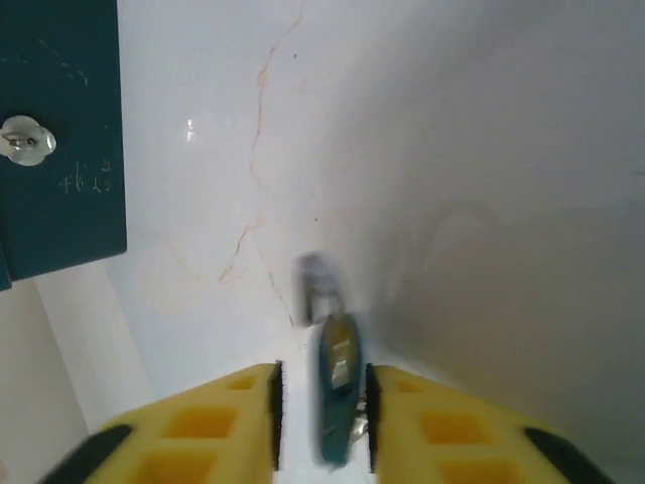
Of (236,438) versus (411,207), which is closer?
(236,438)

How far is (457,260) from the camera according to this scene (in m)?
0.084

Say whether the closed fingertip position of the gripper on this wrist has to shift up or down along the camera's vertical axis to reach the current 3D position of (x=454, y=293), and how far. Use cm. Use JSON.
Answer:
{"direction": "up", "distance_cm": 2.2}

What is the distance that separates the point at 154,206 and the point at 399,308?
143mm

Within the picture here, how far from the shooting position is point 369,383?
9.4 centimetres

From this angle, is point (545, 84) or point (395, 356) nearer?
point (545, 84)

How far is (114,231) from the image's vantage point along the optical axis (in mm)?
225

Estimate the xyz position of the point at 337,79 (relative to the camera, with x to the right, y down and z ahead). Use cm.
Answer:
(0.4, -3.9, 9.4)

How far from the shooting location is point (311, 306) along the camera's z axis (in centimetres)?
12.3

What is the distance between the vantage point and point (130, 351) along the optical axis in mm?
301

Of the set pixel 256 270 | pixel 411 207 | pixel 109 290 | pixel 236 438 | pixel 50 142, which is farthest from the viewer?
pixel 109 290

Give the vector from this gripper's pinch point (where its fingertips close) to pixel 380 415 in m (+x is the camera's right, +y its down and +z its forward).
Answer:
(0.011, 0.002, -0.014)

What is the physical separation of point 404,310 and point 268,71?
0.246 feet

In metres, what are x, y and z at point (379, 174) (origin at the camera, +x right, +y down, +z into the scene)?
(0.014, -0.015, 0.092)

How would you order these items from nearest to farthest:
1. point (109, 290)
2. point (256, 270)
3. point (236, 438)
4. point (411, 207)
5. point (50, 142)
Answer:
point (236, 438) → point (411, 207) → point (256, 270) → point (50, 142) → point (109, 290)

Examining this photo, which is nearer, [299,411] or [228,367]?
[299,411]

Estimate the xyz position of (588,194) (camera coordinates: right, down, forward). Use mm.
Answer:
(44, -8, 64)

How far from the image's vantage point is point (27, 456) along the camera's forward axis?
2.001 feet

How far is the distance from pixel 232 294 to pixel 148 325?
121 mm

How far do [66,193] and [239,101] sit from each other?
123 mm

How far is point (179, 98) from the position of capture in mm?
150

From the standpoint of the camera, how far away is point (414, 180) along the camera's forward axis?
0.282ft

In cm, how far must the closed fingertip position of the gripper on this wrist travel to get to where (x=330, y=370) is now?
0.4

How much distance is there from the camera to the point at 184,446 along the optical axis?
2.34 inches

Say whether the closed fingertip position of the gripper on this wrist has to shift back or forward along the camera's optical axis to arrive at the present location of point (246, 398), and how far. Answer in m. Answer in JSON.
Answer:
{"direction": "back", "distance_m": 0.021}

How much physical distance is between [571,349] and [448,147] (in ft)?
0.144
